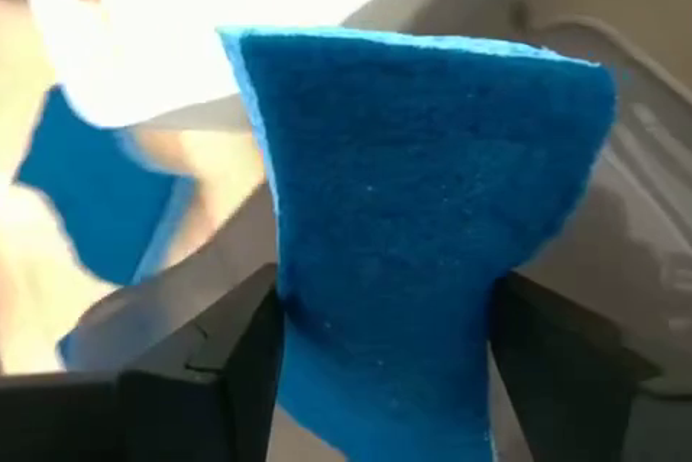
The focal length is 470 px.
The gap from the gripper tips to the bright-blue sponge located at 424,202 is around 0.033 metres.
